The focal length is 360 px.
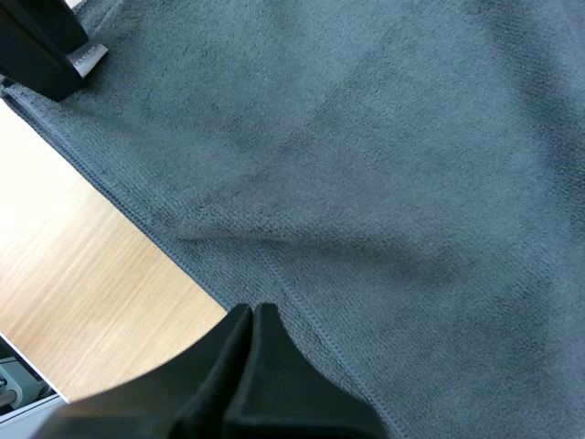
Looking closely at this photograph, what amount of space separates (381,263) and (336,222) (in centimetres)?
3.2

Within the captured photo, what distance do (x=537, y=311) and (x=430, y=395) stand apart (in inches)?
2.79

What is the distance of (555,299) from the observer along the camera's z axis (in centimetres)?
18.2

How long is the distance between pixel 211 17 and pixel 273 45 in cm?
4.8

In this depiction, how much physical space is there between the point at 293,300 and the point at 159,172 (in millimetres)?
108

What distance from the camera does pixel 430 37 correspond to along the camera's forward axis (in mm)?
215

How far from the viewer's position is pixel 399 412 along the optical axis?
0.17 m

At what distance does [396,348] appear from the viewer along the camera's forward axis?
17.7 centimetres

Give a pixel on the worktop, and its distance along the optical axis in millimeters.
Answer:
(92,266), 215 millimeters

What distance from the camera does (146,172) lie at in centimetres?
20.7

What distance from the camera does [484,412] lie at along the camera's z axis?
0.17 m

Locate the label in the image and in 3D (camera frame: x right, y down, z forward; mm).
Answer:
(89, 57), at (-134, -108, 228)

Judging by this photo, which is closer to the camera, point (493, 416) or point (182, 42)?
point (493, 416)

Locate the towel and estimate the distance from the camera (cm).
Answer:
(410, 138), 20.7 cm

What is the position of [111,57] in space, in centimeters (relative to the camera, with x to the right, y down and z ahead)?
(-12.1, -10.9, 23.1)

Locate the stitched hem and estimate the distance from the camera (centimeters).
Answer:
(186, 264), 20.7 centimeters

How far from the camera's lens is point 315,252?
19.0cm

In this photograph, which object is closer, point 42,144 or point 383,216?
point 383,216

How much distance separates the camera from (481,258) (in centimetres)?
18.5

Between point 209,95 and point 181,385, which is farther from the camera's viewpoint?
point 209,95

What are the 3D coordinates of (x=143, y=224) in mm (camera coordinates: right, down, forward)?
(-89, 1, 209)
